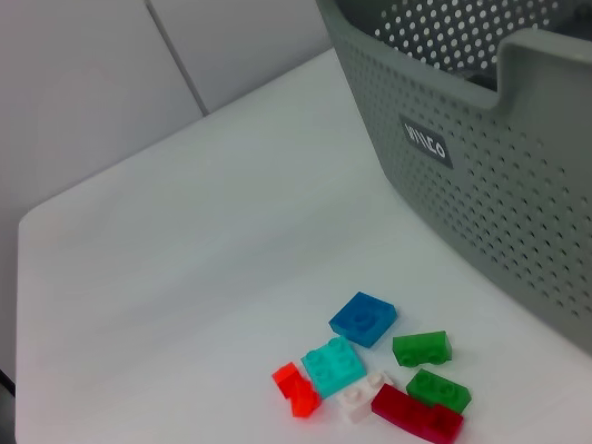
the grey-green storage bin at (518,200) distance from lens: 12.7 inches
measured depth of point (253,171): 26.1 inches
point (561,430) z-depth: 13.3 inches
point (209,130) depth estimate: 30.6 inches
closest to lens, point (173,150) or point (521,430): Point (521,430)
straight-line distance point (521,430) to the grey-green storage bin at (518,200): 4.7 inches
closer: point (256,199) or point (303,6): Point (256,199)
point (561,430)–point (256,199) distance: 13.8 inches
